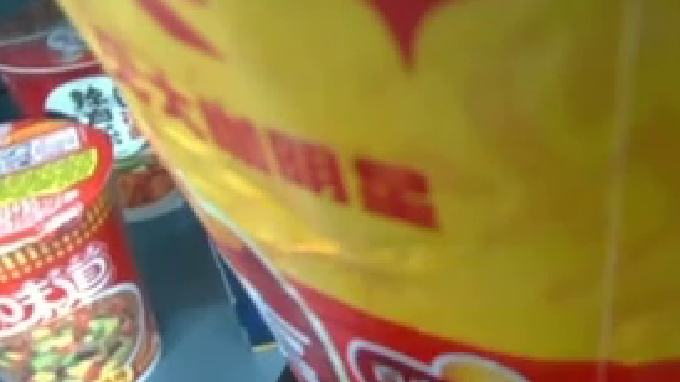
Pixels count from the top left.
Input: Looking at this photo, what's the depth of point (313, 83) in cm?
Output: 4 centimeters.
Input: How far does point (45, 179) lie from the point of view of this shot in cm?
Output: 34 centimeters.
Input: please estimate depth for point (55, 43)
Answer in cm.
Output: 44 centimeters.
